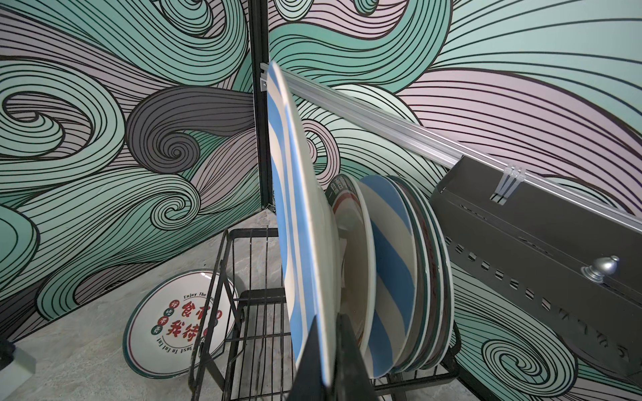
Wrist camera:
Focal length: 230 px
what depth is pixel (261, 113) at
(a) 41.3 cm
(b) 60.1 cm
b
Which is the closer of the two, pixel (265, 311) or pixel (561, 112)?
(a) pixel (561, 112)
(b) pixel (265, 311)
a
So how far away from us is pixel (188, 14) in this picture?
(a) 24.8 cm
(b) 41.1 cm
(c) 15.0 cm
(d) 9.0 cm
b
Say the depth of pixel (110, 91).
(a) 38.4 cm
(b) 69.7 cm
a
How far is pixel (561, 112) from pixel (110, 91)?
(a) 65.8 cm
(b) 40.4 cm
a
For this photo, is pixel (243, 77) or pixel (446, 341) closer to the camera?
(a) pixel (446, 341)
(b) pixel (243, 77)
a
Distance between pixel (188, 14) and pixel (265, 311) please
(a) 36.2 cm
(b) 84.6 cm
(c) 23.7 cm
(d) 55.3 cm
d
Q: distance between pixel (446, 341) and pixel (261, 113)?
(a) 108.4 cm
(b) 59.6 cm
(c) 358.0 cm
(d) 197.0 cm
b
